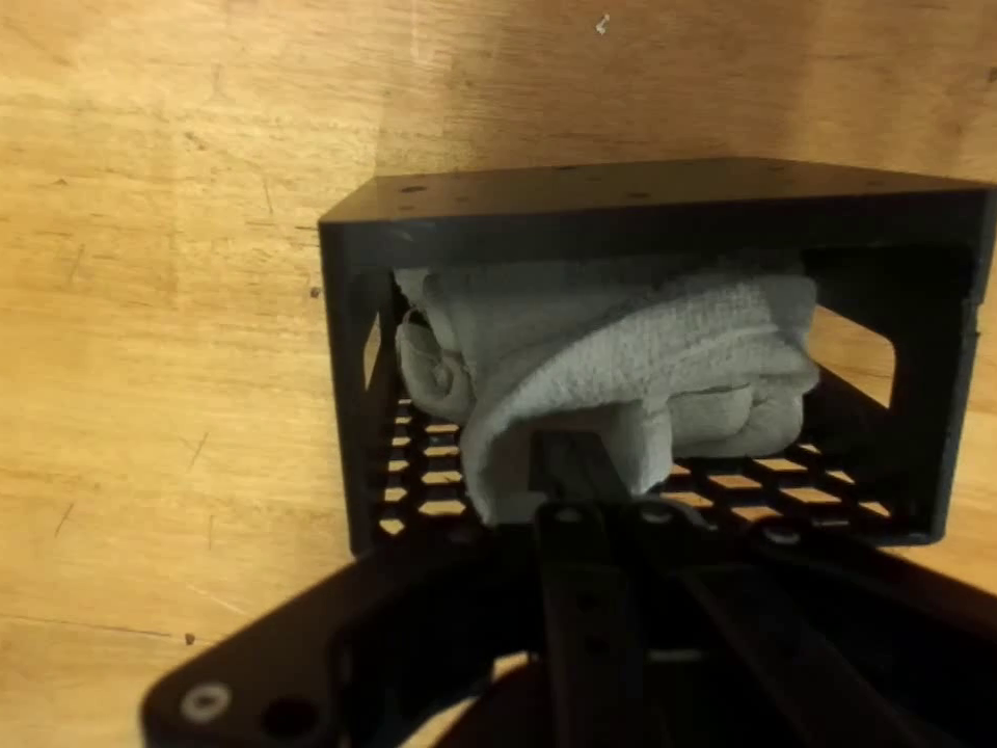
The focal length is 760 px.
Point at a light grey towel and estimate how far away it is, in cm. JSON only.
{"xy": [586, 346], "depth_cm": 18.4}
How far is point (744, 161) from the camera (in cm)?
24.8
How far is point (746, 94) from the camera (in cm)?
26.5
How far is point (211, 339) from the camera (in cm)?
29.7
